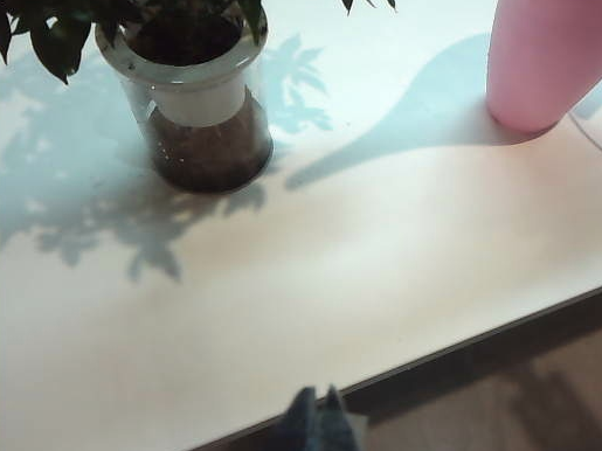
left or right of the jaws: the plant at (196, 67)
Left

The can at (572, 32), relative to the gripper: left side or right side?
Right

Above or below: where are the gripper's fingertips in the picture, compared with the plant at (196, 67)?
Below

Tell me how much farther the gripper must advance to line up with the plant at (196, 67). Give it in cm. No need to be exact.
~27 cm

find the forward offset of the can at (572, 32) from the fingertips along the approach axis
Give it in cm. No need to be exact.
~33 cm

